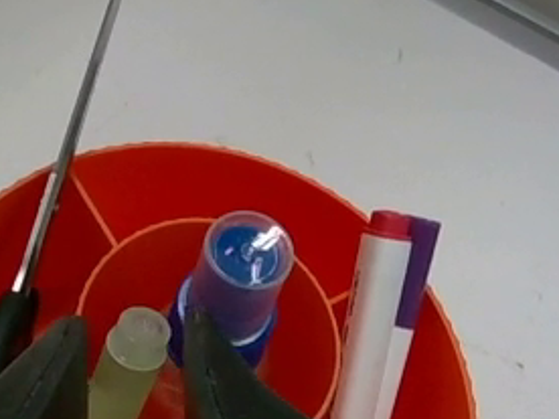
how far away is the surface at (555, 272) from the surface at (424, 314)
Use cm. Roughly is fine. -> 16cm
Which one is closer to the lens, the surface at (152, 365) or the surface at (489, 413), in this image? -> The closer one is the surface at (152, 365).
Depth check: which is nearer the camera, the surface at (84, 183) or the surface at (555, 272)? -> The nearer one is the surface at (84, 183).
The surface at (438, 175) or the surface at (424, 314), which one's closer? -> The surface at (424, 314) is nearer.
How much distance separates the camera from the surface at (158, 337) in cm? Roughly is fine. -> It's 15cm away.
Give an estimate of the distance between the surface at (438, 175) and the surface at (152, 365). Use cm. Roughly is fine. -> Around 27cm.
